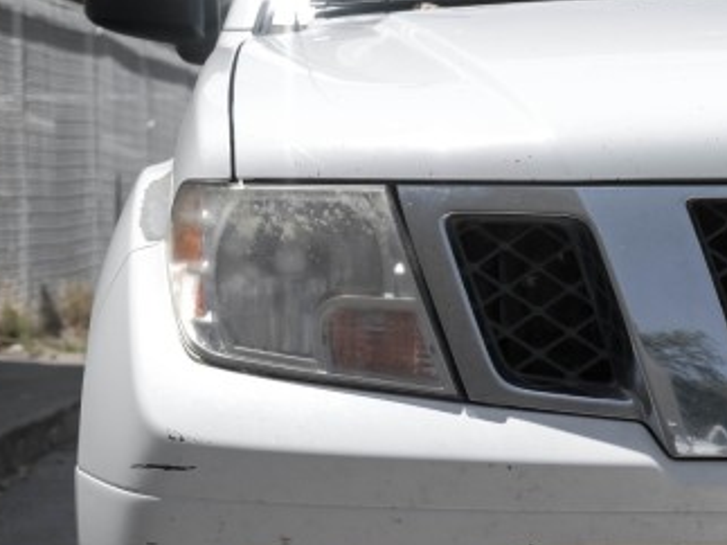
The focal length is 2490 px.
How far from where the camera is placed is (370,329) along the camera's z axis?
314cm

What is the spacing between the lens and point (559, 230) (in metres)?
3.12

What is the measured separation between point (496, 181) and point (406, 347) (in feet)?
0.78

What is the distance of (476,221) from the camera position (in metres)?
3.13

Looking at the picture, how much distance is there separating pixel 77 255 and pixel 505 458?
1409 centimetres

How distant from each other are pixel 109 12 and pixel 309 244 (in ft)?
4.82

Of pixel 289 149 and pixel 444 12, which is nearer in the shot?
pixel 289 149

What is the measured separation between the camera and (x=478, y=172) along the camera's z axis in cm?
312

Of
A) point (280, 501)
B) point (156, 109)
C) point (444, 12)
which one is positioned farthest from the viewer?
point (156, 109)

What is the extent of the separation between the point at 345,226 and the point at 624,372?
0.41 m

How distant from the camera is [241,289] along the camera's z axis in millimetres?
3239

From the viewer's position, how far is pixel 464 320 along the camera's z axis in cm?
310

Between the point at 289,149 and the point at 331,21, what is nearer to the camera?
the point at 289,149

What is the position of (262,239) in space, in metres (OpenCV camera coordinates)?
(-0.13, -0.04, 3.24)

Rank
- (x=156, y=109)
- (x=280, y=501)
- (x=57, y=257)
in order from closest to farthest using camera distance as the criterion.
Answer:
(x=280, y=501), (x=57, y=257), (x=156, y=109)

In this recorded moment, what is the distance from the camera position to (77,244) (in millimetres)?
16961

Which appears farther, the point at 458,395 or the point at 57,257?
the point at 57,257

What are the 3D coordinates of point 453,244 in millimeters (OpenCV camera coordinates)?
(113, -35, 3131)

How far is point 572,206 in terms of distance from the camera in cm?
309

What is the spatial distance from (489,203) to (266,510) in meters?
0.47

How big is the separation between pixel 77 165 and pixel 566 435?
14155 millimetres

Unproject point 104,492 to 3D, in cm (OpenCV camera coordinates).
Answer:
(-33, 28, 321)

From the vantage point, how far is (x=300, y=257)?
10.6 ft
